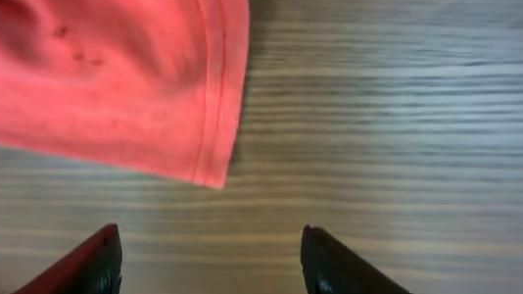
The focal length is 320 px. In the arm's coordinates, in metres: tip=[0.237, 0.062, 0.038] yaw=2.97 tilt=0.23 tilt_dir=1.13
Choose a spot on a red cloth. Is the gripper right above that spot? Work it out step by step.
Red cloth: pixel (78, 42)
Going straight down, the gripper lands at: (226, 132)
Gap right in the image ≈ -0.053 m
Gap up in the image ≈ 0.040 m
Image right, in the arm's axes = (cos(yaw), sin(yaw)) = (cos(2.97), sin(2.97)) = (-0.985, 0.171)
Image up, in the arm's axes = (-sin(yaw), cos(yaw)) = (-0.171, -0.985)
Move = gap right × image right + gap up × image up = -0.053 × (-0.985, 0.171) + 0.040 × (-0.171, -0.985) = (0.045, -0.048) m
Target = tip + move = (0.237, 0.062) + (0.045, -0.048) = (0.282, 0.014) m
Distance to move = √(0.045² + (-0.048)²) = 0.066 m
Lined up (within 0.02 m)? 0.066 ≥ 0.02, so no
